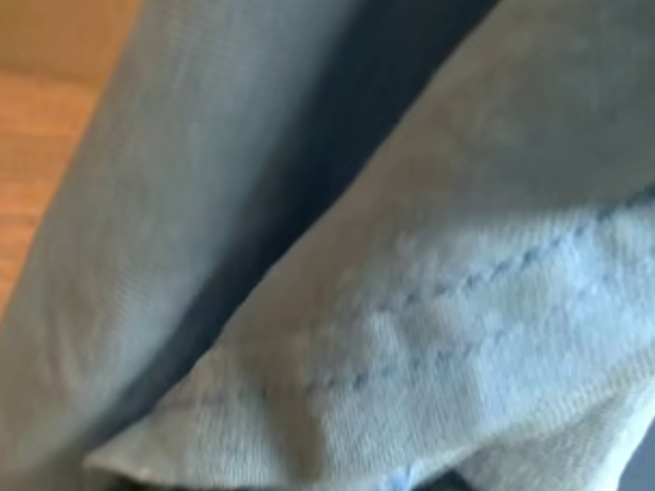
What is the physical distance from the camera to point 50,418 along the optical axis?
0.284 feet

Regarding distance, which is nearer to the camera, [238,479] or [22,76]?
[238,479]

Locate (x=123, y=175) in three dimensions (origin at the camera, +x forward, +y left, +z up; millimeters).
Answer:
(76, 22, 8)

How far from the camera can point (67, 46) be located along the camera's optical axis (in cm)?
48.5

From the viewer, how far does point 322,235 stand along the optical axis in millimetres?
71

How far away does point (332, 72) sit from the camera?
7.6 centimetres

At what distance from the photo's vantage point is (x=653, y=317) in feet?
0.218

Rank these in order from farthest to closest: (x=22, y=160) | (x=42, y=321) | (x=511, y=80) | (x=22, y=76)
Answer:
(x=22, y=76) → (x=22, y=160) → (x=42, y=321) → (x=511, y=80)

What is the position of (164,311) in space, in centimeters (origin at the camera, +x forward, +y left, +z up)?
(8.0, 1.9, -0.8)

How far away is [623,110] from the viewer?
0.061 m

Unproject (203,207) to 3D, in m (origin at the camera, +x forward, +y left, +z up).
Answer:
(0.077, 0.014, 0.004)

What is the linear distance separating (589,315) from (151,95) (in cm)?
4.9

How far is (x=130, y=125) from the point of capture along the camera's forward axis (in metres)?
0.075

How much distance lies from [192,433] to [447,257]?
3.3cm

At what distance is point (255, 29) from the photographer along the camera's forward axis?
70 millimetres

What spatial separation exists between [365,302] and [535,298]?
0.051 feet

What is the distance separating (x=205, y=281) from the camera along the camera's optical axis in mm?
80

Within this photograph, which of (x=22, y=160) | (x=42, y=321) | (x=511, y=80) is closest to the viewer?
(x=511, y=80)

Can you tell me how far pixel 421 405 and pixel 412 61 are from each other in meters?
0.039

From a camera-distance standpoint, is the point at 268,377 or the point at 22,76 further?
the point at 22,76

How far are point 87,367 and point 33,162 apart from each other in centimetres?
35.7

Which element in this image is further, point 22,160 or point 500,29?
point 22,160

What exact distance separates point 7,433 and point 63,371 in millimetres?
16
